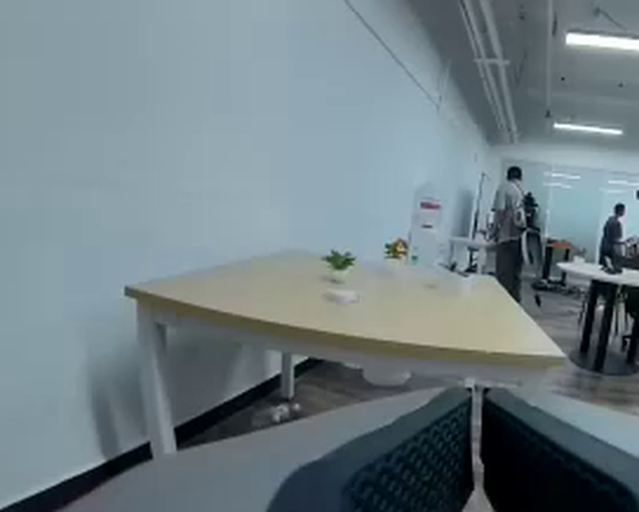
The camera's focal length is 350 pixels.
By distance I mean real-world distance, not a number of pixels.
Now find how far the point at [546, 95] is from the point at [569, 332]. 12.8 feet
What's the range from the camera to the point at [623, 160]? 12.5 feet
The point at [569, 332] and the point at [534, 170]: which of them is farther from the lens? The point at [534, 170]
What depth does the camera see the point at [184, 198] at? 4.6 feet
